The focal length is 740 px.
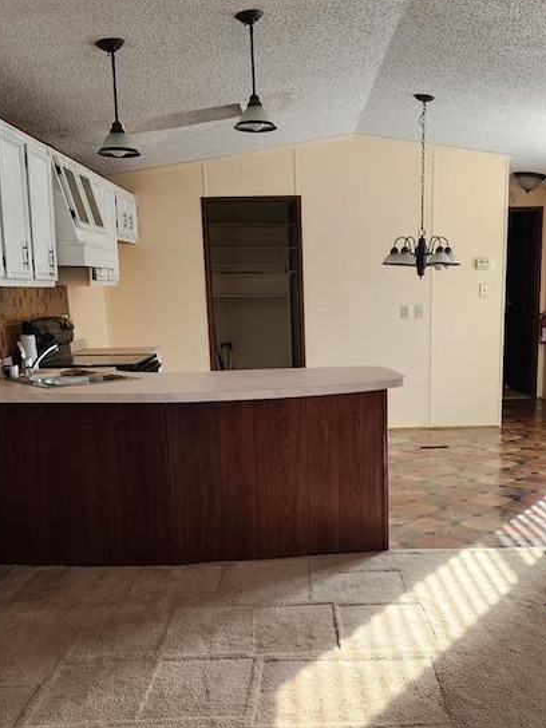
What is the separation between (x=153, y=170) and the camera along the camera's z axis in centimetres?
653

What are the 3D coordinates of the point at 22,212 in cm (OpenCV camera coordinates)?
(-125, -75, 389)

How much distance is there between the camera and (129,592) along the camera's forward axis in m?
3.33

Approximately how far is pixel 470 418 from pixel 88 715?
5116 millimetres

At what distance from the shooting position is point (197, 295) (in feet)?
21.6

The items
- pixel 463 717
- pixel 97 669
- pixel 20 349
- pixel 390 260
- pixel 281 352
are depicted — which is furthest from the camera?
pixel 281 352

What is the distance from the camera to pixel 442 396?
6770 millimetres

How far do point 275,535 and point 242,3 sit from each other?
2422 millimetres

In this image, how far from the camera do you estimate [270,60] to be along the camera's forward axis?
4244 mm

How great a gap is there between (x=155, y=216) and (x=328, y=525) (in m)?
3.77

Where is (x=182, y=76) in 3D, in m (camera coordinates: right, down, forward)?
(-0.48, -1.55, 4.21)

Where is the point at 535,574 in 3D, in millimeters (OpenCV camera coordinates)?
(1239, 993, 3333)

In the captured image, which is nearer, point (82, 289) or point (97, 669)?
point (97, 669)

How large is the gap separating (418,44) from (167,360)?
3.46 metres

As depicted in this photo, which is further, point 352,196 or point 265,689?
point 352,196

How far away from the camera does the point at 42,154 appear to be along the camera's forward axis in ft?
13.8

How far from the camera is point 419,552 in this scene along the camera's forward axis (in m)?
3.68

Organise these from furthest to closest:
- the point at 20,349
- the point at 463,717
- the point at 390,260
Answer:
the point at 390,260
the point at 20,349
the point at 463,717

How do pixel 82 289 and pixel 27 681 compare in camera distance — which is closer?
pixel 27 681

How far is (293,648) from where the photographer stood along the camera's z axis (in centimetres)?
272

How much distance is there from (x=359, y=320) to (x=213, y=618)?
4061mm

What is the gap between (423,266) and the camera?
17.4ft

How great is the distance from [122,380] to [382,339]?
3.30 m
